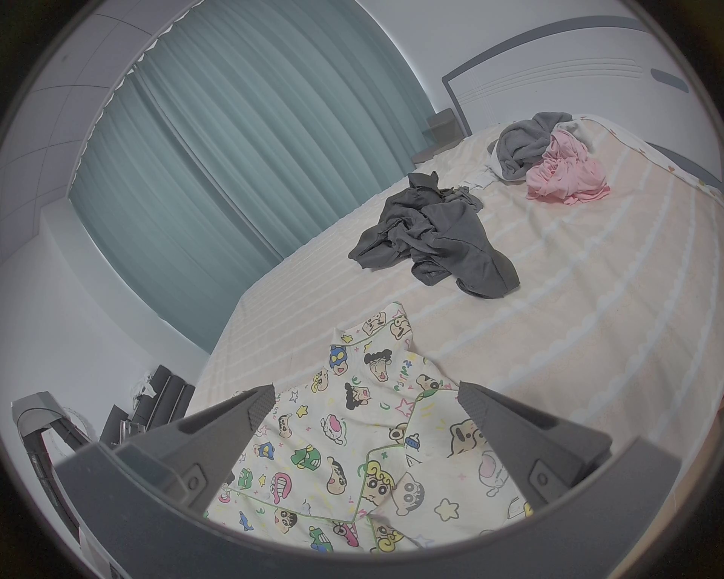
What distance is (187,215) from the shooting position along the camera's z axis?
3.944 ft

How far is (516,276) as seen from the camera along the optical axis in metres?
0.234

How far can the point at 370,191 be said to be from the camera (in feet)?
4.585

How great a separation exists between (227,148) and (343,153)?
849mm

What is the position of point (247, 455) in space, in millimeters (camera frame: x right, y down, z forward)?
(-220, 320, 272)

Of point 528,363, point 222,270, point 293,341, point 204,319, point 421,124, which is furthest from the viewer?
point 204,319

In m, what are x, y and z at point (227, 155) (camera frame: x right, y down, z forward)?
(-0.961, -0.954, 1.058)

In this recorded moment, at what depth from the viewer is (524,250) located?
0.269 m

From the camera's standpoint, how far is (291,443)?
0.254 meters

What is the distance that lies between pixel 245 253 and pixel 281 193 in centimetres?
59.1

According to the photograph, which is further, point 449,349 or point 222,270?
point 222,270

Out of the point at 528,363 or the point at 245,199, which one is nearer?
the point at 528,363

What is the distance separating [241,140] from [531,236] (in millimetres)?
1665

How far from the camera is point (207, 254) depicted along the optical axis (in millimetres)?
1410

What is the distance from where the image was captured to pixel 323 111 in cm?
103.7

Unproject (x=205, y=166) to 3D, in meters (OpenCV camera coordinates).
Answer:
(-1.156, -0.903, 1.051)

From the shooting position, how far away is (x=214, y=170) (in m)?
1.087

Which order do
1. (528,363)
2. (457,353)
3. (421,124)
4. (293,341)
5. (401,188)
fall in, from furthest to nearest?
(421,124) → (401,188) → (293,341) → (457,353) → (528,363)

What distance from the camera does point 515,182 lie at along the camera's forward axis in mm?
405

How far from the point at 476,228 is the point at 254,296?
117.4 cm

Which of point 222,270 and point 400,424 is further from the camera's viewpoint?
point 222,270

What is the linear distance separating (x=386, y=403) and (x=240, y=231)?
1.633 metres

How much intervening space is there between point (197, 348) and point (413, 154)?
3.044 m
